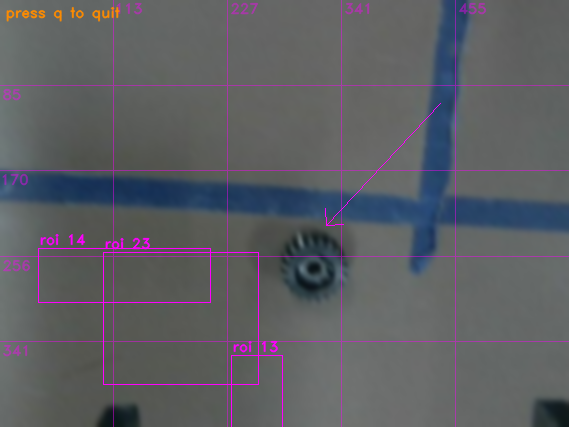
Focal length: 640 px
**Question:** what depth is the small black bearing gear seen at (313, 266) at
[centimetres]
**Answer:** Approximately 21.7 cm.

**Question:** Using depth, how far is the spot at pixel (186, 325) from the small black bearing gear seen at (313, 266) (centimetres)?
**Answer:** Approximately 4.9 cm.

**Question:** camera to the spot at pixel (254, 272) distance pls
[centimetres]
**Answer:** Approximately 22.0 cm.

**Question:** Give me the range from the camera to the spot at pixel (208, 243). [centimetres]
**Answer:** Approximately 21.7 cm.

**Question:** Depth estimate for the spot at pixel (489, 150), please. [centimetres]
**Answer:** Approximately 21.3 cm.

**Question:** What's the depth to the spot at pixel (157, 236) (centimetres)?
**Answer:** Approximately 21.6 cm.

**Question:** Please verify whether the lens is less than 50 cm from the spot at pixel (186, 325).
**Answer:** Yes.

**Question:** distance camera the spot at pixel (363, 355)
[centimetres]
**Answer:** Approximately 22.9 cm.

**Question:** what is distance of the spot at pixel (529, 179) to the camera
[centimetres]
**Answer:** Approximately 21.6 cm.

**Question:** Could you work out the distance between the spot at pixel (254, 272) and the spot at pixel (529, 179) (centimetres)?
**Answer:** Approximately 9.8 cm.

